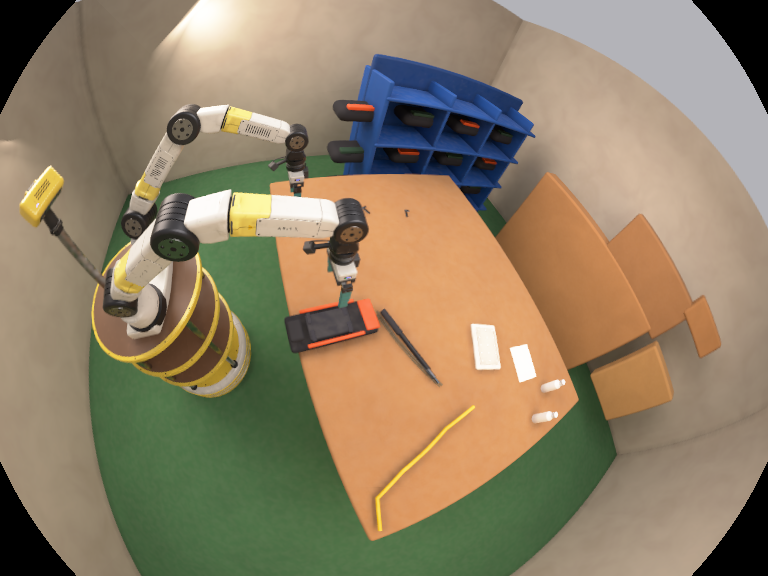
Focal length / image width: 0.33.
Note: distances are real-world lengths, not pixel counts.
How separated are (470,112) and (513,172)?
1584 mm

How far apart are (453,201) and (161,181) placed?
1.605 meters

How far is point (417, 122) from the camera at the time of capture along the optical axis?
1.468m

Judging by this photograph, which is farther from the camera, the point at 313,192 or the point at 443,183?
the point at 443,183

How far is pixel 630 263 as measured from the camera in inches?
49.18

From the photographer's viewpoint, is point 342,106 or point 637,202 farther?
point 637,202

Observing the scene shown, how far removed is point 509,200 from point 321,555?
12.705ft

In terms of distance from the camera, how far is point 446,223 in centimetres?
146.0

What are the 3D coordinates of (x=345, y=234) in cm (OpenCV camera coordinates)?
(-7.5, -10.4, 48.2)

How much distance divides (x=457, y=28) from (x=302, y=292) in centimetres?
308.8

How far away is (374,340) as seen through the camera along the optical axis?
98.6 cm

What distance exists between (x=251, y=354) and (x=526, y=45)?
417.1 centimetres

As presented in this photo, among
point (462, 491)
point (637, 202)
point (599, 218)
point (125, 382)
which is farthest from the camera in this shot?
point (599, 218)

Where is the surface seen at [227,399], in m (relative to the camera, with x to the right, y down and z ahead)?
(-0.986, 0.703, 1.283)

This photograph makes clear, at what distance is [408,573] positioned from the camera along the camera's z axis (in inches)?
35.38

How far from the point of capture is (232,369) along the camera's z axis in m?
1.221

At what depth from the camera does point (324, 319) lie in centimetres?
92.9

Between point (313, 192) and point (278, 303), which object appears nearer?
point (313, 192)

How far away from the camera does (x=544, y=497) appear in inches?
51.62

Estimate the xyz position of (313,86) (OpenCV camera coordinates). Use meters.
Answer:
(-0.709, -2.026, 1.921)

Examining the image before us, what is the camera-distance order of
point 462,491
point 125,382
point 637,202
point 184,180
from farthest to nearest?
point 184,180, point 637,202, point 125,382, point 462,491

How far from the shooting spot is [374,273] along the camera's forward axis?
1.148 metres

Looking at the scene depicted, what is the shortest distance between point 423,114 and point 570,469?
321.6cm
